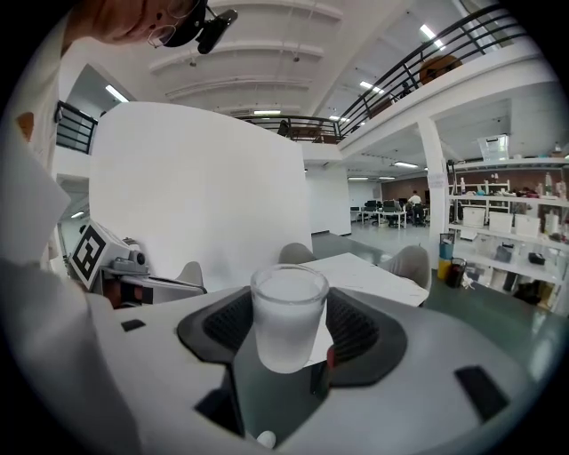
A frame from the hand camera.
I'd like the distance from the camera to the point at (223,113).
approximately 517.1 cm
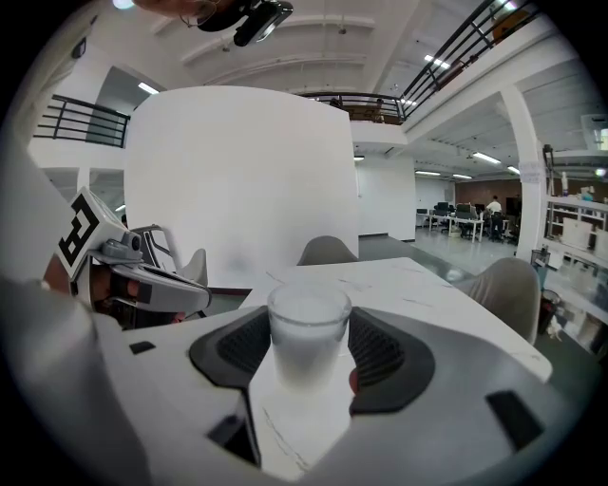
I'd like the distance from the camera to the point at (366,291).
approximately 42.2 cm
